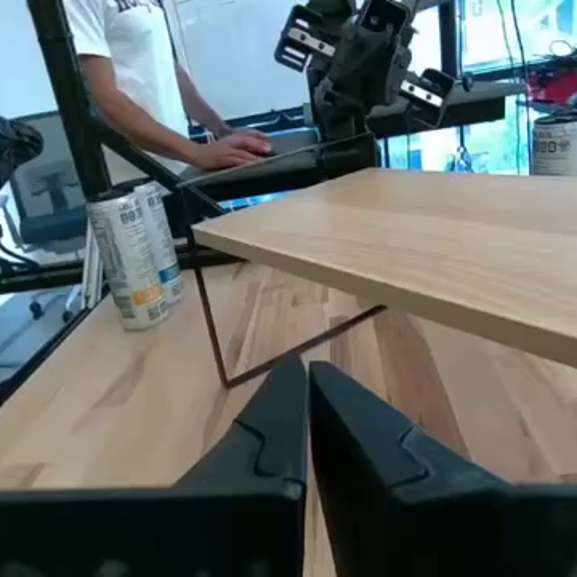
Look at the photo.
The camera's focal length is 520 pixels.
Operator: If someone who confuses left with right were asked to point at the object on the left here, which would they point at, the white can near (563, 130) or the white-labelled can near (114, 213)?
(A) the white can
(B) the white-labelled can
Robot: A
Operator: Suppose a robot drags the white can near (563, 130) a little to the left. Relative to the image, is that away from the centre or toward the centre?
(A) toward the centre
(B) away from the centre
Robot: A
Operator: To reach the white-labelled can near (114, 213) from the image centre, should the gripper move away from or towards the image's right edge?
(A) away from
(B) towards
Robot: A
